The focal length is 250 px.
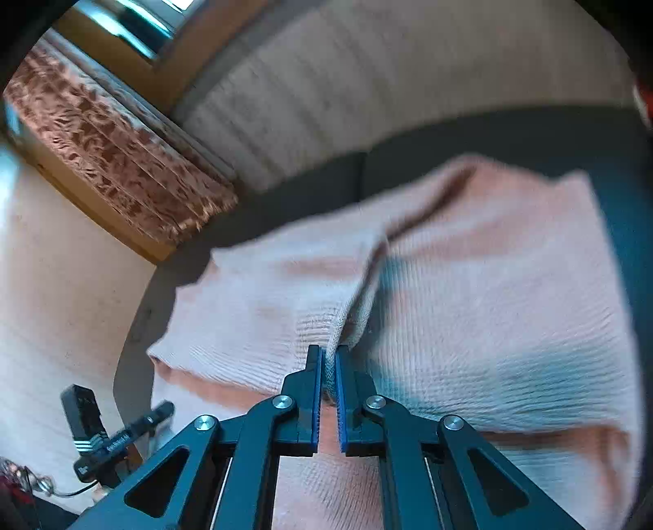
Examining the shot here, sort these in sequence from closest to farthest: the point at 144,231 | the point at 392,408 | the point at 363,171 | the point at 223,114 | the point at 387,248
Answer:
the point at 392,408
the point at 387,248
the point at 363,171
the point at 223,114
the point at 144,231

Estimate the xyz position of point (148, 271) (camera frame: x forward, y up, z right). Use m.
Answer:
(1.485, 0.061, -1.270)

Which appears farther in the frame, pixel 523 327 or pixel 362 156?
pixel 362 156

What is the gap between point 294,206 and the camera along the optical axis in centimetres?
34.5

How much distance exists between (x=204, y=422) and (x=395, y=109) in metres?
0.55

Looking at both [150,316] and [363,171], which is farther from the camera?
[150,316]

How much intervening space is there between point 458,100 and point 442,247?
1.367ft

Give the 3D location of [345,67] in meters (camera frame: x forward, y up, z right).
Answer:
(0.347, 0.405, 0.038)

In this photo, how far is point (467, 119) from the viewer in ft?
0.74

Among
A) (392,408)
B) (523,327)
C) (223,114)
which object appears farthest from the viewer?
(223,114)

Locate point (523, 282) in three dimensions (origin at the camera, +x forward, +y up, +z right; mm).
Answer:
(111, -1, 114)

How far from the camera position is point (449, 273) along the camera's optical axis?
140mm

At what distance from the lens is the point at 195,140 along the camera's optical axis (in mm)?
541

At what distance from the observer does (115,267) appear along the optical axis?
128.7cm

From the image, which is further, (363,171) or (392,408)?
(363,171)

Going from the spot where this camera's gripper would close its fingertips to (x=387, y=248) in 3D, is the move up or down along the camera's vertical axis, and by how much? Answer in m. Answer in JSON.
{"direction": "up", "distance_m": 0.057}

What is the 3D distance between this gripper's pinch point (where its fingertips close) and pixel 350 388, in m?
0.04

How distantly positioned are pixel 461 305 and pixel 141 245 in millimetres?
1697

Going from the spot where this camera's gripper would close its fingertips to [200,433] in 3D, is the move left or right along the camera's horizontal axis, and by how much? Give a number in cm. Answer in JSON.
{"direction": "left", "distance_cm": 3.9}

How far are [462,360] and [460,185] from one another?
0.446ft

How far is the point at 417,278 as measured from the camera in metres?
0.15

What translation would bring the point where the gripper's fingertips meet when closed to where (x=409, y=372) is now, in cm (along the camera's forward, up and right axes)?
(-1.5, -0.9, 4.1)

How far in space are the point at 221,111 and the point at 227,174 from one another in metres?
0.18

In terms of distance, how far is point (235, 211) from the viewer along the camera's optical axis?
1.652ft

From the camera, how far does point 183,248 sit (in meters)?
0.65

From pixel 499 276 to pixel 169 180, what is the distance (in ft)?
2.18

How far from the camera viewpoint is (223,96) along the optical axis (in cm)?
42.9
